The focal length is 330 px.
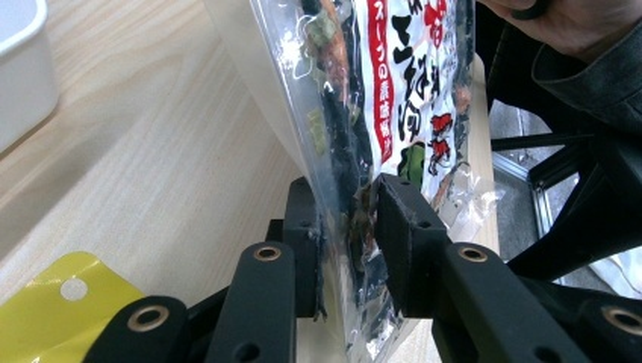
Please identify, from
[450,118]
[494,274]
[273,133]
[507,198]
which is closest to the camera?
[494,274]

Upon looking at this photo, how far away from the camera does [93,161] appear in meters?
0.150

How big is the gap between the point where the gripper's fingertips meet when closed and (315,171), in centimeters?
3.0

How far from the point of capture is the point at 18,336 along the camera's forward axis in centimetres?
9.4

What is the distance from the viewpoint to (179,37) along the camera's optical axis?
0.685 feet

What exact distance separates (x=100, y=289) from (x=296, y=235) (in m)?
0.070

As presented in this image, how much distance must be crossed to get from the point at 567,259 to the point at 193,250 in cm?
42.7

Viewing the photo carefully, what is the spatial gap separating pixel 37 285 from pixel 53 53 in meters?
0.135

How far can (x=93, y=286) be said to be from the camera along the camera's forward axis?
10.1 centimetres

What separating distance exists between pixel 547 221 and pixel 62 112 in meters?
1.482

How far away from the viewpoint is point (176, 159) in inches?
6.51

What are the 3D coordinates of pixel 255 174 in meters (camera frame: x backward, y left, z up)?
(-0.177, 0.036, 0.004)

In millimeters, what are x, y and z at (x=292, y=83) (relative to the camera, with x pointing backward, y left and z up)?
(-81, 7, 24)

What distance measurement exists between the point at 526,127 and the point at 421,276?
1810mm

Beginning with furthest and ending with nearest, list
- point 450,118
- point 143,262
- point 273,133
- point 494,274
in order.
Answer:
point 273,133
point 450,118
point 143,262
point 494,274

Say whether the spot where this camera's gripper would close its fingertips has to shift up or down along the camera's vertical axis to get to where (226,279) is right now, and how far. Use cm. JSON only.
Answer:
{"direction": "down", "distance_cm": 3.6}

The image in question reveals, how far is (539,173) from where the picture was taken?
1.324m

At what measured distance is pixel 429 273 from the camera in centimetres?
7.8

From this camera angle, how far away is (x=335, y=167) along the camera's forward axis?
3.64 inches

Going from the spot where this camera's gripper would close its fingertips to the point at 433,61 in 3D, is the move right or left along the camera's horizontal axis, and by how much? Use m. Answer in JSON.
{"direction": "right", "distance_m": 0.036}

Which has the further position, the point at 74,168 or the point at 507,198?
the point at 507,198

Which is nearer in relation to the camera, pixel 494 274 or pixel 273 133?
pixel 494 274

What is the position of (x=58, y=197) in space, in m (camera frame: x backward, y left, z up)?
(-0.137, 0.110, -0.007)

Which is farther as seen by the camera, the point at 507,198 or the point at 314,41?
the point at 507,198

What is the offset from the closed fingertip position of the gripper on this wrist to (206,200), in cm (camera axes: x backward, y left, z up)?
(-4.6, 6.5, -0.2)

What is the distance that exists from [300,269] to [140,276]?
0.296 feet

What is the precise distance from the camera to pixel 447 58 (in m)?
0.145
